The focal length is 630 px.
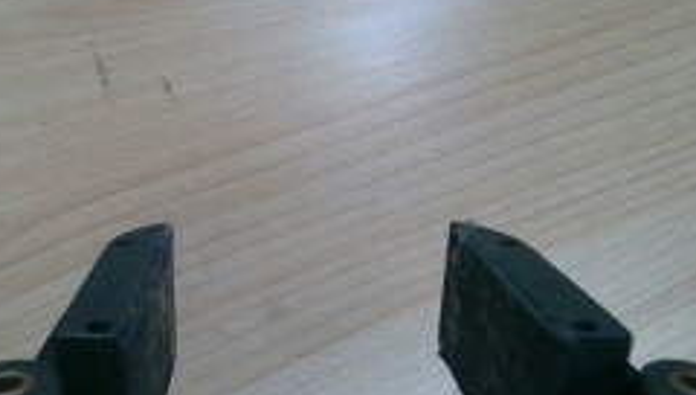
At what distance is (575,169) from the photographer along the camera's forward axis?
21.8cm

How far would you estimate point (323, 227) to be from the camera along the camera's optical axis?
19.1 centimetres

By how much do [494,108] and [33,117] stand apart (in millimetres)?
162

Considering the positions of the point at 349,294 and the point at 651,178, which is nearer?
the point at 349,294

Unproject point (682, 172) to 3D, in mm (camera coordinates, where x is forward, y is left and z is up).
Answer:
(222, -106, 7)

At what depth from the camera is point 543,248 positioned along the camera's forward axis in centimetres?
19.5

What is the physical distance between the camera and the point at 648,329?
0.18m

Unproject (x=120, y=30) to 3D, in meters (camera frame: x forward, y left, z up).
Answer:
(0.246, 0.091, 0.067)

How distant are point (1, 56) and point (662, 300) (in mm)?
238

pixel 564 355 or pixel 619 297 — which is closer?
pixel 564 355

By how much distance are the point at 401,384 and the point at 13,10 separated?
216mm

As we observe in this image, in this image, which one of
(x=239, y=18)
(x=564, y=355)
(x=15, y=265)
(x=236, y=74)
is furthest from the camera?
(x=239, y=18)

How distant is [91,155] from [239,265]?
2.65 inches

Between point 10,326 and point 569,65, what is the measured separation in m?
0.21

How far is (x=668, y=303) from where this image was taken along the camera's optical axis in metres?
0.19

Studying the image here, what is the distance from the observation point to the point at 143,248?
9.2 centimetres

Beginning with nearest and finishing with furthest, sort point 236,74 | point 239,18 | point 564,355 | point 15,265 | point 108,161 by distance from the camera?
point 564,355
point 15,265
point 108,161
point 236,74
point 239,18

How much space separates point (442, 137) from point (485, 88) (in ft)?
0.11

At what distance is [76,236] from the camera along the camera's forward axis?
0.18m

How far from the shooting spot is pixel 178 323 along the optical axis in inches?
6.47

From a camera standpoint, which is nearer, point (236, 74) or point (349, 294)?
point (349, 294)

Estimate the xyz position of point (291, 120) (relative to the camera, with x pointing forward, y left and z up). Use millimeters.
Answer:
(221, 20, 27)

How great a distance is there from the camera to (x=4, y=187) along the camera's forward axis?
0.617 feet
